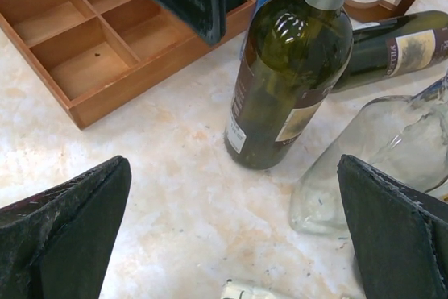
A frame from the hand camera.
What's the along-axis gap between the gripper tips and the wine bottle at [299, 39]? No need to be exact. 10 cm
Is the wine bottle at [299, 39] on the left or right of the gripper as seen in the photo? right
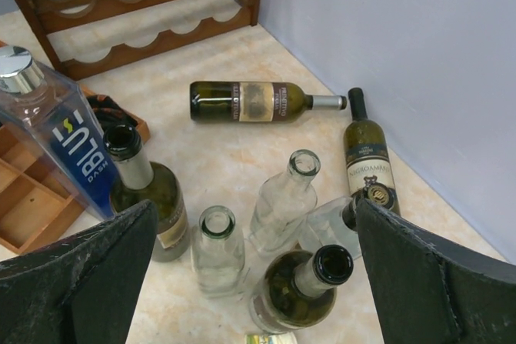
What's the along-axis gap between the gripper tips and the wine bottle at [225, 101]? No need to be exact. 37 cm
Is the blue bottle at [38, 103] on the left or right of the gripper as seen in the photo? left
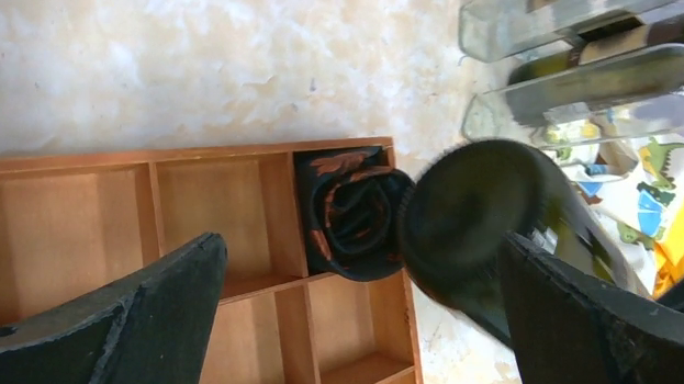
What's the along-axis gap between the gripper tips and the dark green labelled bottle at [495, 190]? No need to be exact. 3 cm
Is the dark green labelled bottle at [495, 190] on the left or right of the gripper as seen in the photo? right
